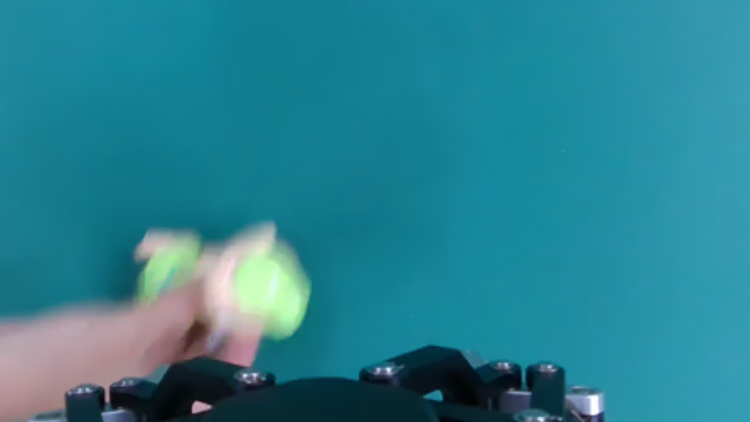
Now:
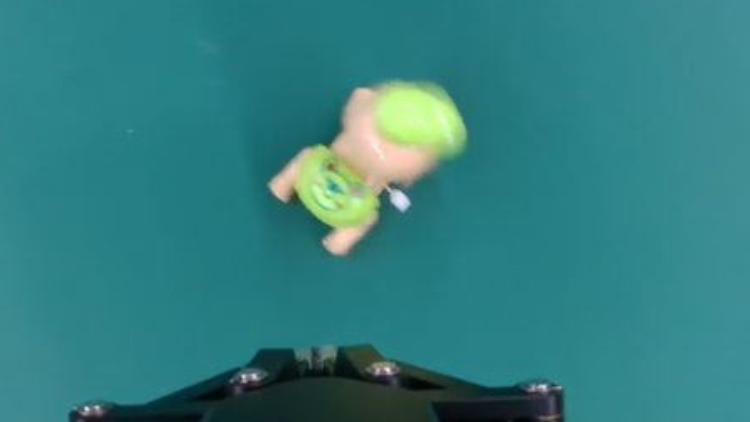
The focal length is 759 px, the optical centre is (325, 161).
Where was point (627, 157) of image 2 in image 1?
[642, 21]
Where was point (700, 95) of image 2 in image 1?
out of view
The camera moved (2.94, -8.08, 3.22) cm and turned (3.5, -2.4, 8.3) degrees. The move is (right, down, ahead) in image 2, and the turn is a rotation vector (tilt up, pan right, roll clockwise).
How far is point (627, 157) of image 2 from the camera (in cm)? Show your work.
In image 1: (642, 21)
Lens distortion: small
With the camera's turn undone = (642, 21) rotated by (-3.5, 2.4, -8.3) degrees = (656, 20)
Disparity in y = 20 - 157 = -137 px
Pixels from centre = 20 - 161 = -141 px
Depth = (focal length · move down - pixels from centre · move ahead) / disparity = (759 · (-8.08) - (-141) · 3.22) / (-137) = (-6132.72 - (-454.02)) / (-137) = -5678.7 / (-137) = 41.5 cm
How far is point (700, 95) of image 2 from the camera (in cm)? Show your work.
In image 1: out of view, so can't triangulate
Depth ≈ 41.7 cm
